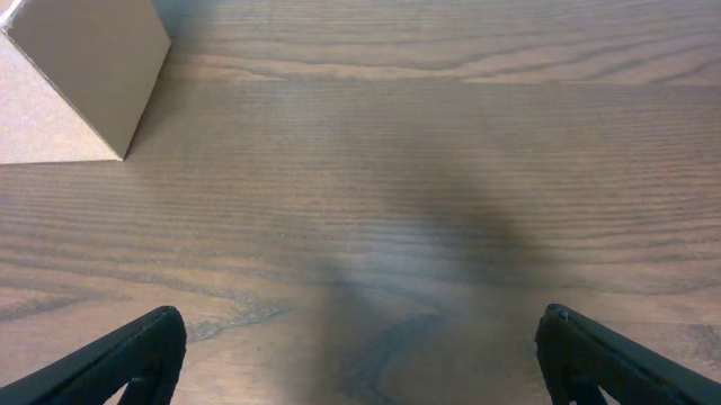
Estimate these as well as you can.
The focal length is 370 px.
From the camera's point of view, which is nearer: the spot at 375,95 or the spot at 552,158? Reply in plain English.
Of the spot at 375,95 and the spot at 552,158, nearest the camera position is the spot at 552,158.
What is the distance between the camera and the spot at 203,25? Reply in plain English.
From where the picture was taken, the spot at 203,25 is about 33.2 centimeters away.
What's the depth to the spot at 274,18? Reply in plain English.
The spot at 274,18 is at a depth of 33.5 centimeters.
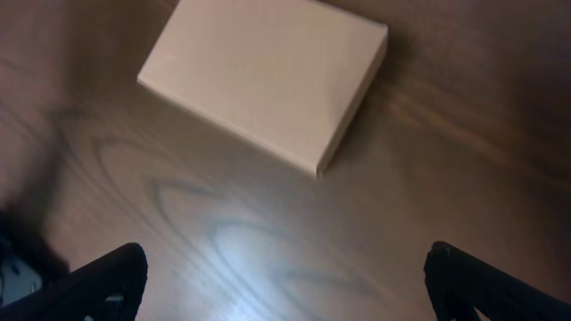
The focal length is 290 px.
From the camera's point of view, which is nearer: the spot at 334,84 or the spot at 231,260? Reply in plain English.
Of the spot at 334,84 and the spot at 231,260, nearest the camera position is the spot at 334,84.
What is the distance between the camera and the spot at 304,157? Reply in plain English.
From where the picture was taken, the spot at 304,157 is about 23.6 centimeters away.
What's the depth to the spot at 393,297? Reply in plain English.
The spot at 393,297 is at a depth of 30.2 centimeters.
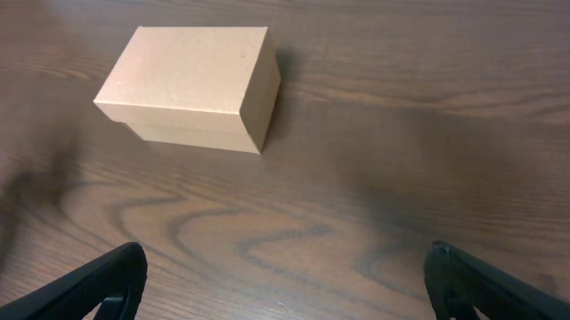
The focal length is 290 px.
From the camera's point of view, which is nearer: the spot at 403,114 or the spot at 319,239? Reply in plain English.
Of the spot at 403,114 and the spot at 319,239, nearest the camera position is the spot at 319,239.
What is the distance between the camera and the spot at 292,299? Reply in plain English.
From where the picture was taken, the spot at 292,299 is about 30.8 centimeters away.
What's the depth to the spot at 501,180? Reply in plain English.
The spot at 501,180 is at a depth of 32.4 centimeters.
